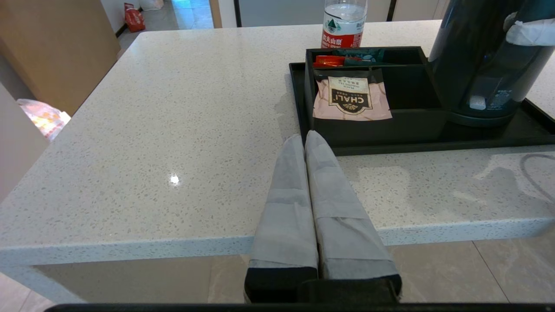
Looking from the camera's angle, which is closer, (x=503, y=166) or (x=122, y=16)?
(x=503, y=166)

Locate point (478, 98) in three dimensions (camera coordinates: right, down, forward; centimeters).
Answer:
(26.4, -7.9, 37.7)

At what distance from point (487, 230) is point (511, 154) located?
0.13 meters

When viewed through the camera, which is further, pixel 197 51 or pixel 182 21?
pixel 182 21

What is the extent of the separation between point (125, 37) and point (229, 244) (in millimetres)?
2980

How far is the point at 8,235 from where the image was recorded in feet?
0.98

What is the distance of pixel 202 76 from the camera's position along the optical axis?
20.43 inches

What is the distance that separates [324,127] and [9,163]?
1.45 metres

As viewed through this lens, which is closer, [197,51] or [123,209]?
[123,209]

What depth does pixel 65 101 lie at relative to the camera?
1.60 metres

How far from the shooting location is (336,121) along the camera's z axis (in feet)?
1.06

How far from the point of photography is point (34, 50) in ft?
4.64

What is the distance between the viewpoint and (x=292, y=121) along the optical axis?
425 mm

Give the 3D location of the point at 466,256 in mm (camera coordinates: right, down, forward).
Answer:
(735, 393, 1117)

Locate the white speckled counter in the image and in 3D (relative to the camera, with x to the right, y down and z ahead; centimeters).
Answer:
[173,130], at (-15.6, -4.0, 41.3)

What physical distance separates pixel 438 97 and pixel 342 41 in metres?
0.15

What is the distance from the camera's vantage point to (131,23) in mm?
2701

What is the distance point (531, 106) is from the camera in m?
0.42
